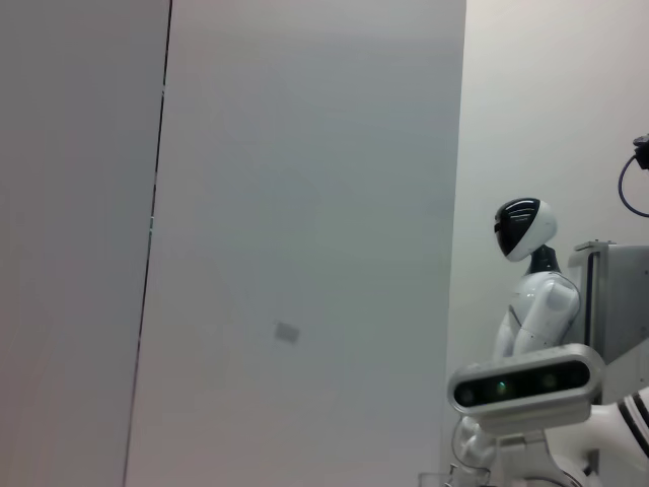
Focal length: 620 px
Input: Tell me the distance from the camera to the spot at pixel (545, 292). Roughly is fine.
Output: 1.9 metres
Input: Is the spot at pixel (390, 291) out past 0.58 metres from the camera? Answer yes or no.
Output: Yes
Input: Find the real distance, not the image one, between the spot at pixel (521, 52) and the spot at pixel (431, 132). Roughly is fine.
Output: 2.0 metres
